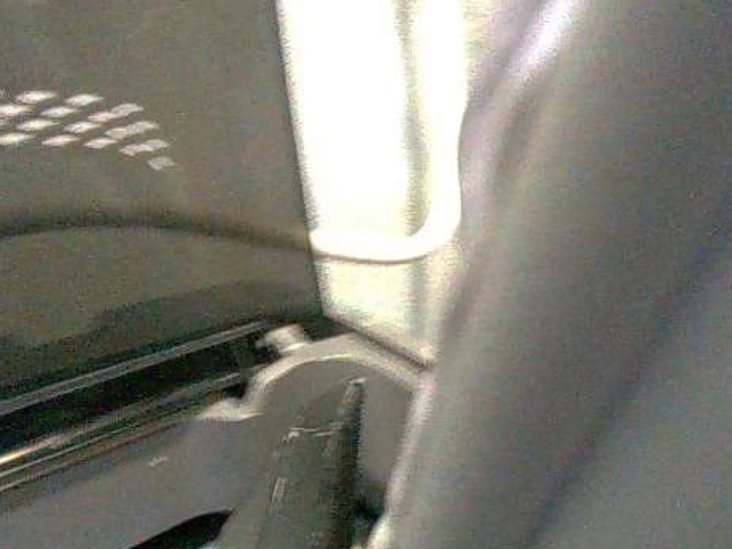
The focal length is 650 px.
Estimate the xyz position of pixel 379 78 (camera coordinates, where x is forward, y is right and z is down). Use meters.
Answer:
(0.702, 0.014, -0.209)

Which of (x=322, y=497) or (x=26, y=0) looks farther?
(x=26, y=0)

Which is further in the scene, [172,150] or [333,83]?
[333,83]

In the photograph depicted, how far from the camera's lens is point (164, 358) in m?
0.368

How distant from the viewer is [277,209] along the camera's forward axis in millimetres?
392

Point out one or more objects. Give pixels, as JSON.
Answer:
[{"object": "cloth", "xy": [635, 412]}]

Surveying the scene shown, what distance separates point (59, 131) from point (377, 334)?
20.1 centimetres

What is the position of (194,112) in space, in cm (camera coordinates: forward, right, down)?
(35.3, -9.2, -8.7)

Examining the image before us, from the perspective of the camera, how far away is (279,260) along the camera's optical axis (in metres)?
0.399

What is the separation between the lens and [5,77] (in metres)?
0.300

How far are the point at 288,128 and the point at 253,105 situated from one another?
2.5 cm

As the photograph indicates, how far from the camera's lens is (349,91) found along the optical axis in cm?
67.9

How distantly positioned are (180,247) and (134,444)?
0.111 metres

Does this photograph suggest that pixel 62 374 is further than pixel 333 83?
No

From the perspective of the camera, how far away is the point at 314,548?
70 millimetres

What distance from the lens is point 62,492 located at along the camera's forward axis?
33.1cm

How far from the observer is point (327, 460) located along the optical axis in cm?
8.0
